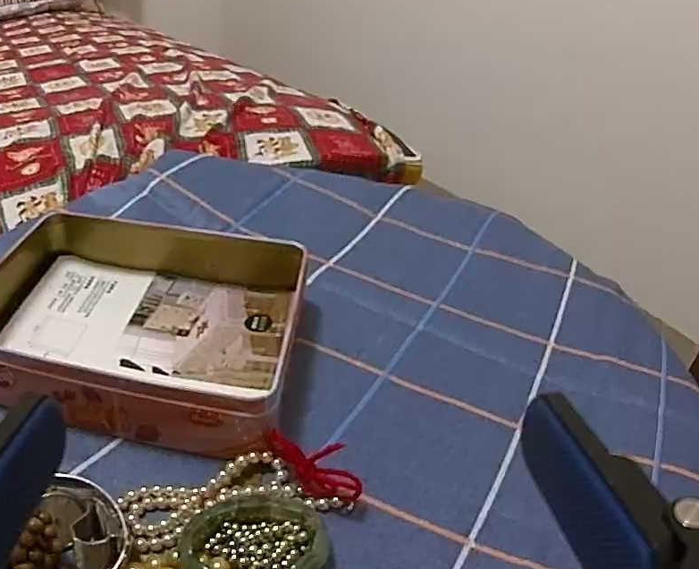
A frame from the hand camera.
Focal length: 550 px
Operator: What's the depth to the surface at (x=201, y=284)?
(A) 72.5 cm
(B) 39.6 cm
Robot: B
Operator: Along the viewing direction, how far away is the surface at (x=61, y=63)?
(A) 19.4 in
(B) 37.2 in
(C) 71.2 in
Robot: B
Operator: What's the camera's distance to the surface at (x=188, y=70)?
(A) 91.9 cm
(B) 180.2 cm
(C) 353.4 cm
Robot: A
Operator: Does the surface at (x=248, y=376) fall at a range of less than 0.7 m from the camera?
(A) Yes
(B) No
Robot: A
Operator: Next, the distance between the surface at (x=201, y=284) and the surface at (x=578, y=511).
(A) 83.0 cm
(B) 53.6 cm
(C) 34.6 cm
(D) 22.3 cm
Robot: C
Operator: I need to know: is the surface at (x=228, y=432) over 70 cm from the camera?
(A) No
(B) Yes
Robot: A
